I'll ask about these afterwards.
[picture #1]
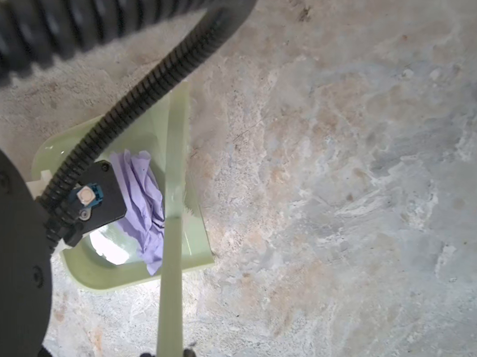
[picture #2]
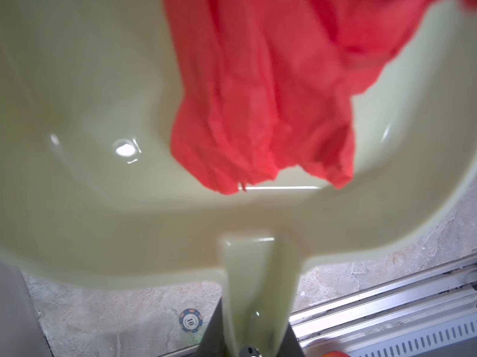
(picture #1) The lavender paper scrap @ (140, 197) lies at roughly 8.6 inches from the camera.
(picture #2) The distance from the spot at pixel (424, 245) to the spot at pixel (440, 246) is 1.1 inches.
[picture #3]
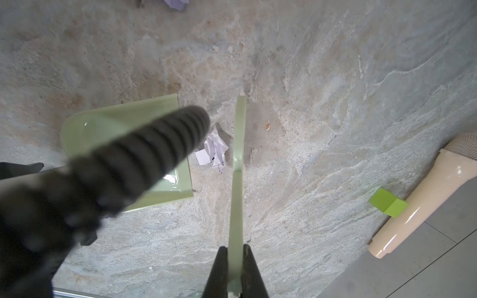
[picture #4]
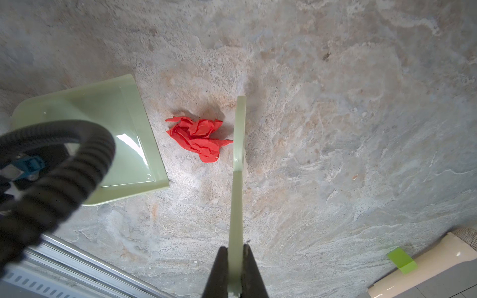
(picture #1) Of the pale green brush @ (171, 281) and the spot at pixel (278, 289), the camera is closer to the pale green brush @ (171, 281).
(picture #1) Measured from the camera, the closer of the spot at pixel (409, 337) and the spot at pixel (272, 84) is the spot at pixel (272, 84).
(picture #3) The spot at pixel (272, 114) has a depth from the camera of 8.4 inches.
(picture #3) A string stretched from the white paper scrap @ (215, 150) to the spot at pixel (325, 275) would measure 14.6 inches.
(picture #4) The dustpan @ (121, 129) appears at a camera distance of 7.9 inches.
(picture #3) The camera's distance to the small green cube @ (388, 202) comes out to 10.4 inches.
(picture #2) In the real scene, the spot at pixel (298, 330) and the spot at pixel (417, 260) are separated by 9.3 inches, point to point.
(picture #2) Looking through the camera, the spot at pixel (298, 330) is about 13.1 inches away.
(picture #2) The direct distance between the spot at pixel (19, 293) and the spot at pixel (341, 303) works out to 21.8 inches.
